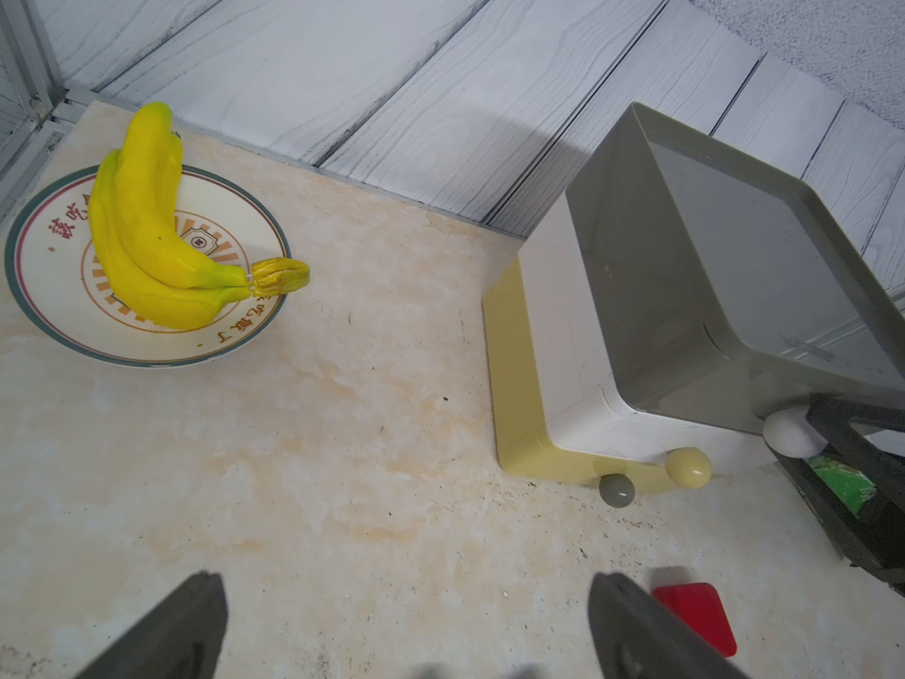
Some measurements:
From the hand's current position, the plate at <61, 328> is to the left.
The forward distance from the fingertips along the approach axis to the plate at <61, 328> is 19.2 cm.
